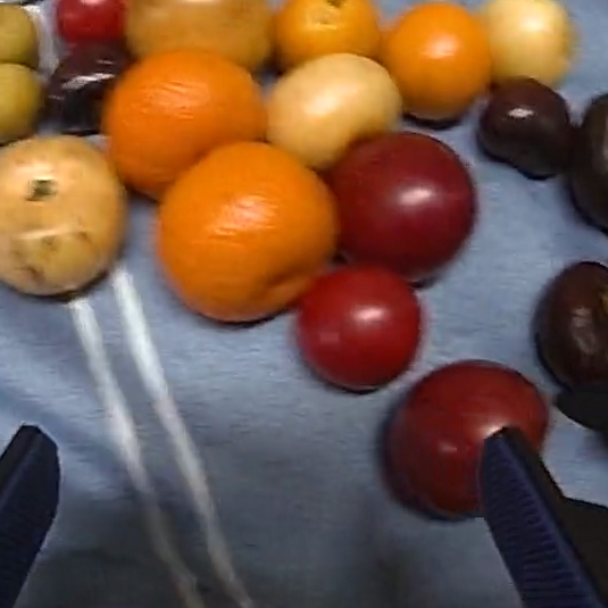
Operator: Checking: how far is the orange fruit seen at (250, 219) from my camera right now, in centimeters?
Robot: 16.6 cm.
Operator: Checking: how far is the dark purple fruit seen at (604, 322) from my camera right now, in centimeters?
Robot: 17.7 cm.
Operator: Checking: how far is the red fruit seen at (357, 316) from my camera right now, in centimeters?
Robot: 16.9 cm.
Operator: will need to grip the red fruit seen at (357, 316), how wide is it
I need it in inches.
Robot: 1.2 in.
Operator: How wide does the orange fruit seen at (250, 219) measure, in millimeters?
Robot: 45 mm.
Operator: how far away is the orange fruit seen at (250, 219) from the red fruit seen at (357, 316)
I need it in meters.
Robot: 0.035 m.
